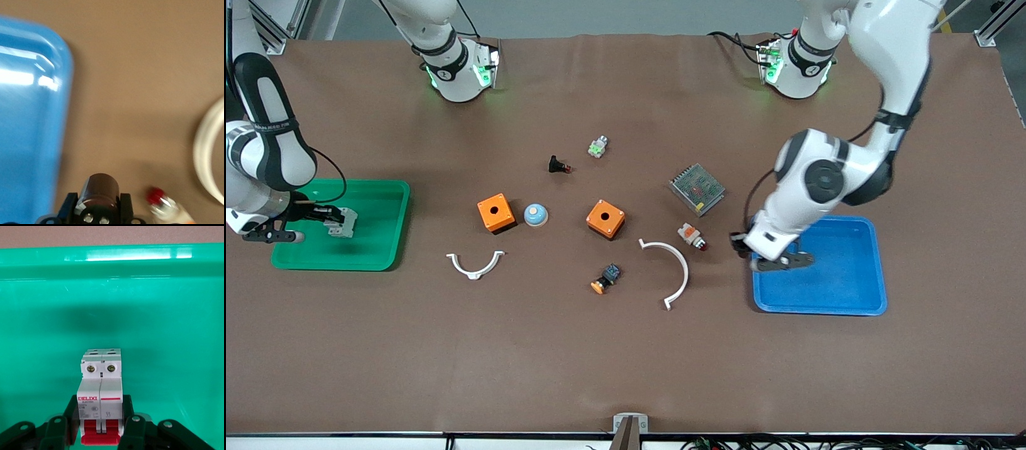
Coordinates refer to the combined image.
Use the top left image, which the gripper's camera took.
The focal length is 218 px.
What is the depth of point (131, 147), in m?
0.271
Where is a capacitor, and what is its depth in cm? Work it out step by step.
Pixel: (97, 205)
Edge pixels: (75, 207), (120, 207)
Span in the image = 120 − 75 = 45 px
True span ≈ 2.8 cm
Distance = focal length × true span / span in the image = 218 × 2.8 / 45 = 13.6 cm
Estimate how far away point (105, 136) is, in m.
0.266
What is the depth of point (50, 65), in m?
0.246
